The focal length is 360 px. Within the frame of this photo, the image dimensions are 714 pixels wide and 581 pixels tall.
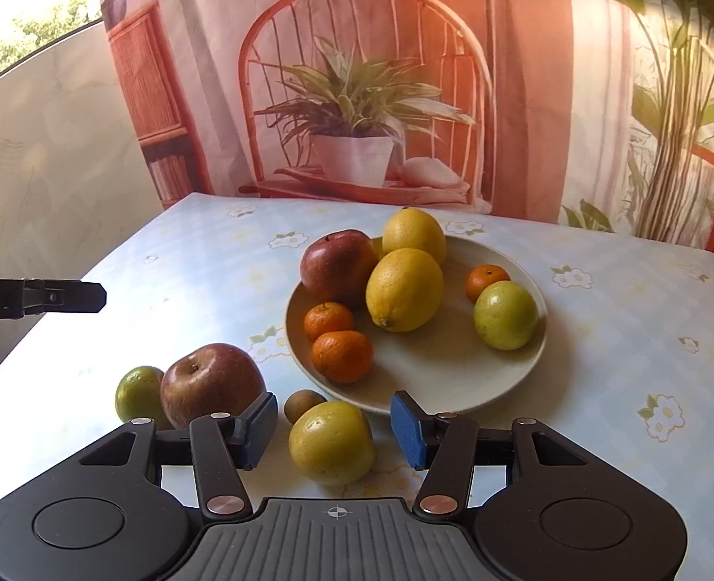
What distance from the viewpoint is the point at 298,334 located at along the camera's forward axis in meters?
0.256

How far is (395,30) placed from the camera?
15.34 inches

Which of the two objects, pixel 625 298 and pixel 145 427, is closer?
pixel 145 427

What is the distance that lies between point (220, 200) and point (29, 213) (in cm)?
69.7

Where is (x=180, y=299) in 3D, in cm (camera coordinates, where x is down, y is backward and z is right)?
(0.8, -34.6, -18.3)

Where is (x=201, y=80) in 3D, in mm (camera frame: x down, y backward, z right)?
(-384, -532, -271)

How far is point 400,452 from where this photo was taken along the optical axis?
0.652 feet

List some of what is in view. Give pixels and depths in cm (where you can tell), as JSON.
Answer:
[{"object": "desk", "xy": [615, 323], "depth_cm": 25.3}, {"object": "yellow-green fruit", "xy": [331, 443], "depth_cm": 16.7}, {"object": "dark red apple", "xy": [211, 384], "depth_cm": 18.3}, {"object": "plate", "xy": [446, 377], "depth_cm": 23.4}, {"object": "little brown fruit", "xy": [302, 405]}, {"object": "small green fruit", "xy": [139, 394], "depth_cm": 20.4}]

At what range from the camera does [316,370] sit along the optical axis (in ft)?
0.747

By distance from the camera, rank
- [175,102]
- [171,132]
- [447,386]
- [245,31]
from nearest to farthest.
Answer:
[447,386]
[245,31]
[175,102]
[171,132]

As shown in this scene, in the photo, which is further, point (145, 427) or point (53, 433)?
point (53, 433)

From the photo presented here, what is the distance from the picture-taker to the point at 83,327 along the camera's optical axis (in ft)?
1.087

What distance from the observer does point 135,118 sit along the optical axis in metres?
0.626

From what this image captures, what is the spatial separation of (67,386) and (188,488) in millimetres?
204

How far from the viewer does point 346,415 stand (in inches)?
6.96

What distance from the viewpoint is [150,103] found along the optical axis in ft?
1.925

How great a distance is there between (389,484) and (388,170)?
45.5 centimetres

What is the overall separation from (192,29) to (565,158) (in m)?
0.632
